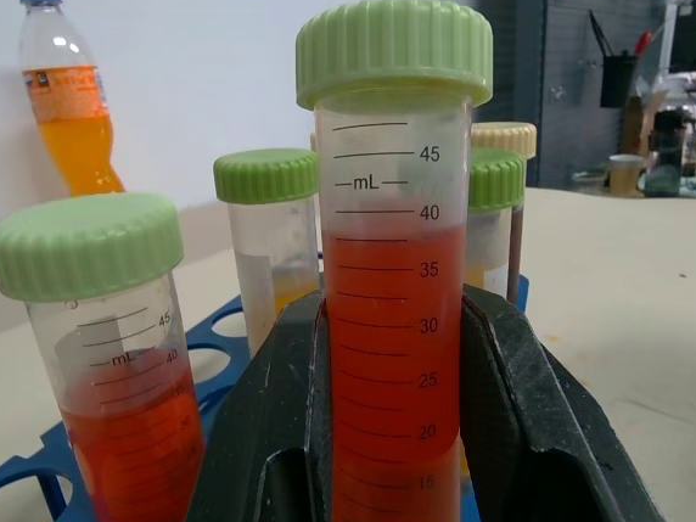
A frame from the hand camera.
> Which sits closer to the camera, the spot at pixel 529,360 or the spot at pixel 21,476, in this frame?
Closer: the spot at pixel 529,360
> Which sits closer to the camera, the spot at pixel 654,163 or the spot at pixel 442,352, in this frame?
Closer: the spot at pixel 442,352
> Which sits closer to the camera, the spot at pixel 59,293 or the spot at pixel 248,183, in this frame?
Closer: the spot at pixel 59,293
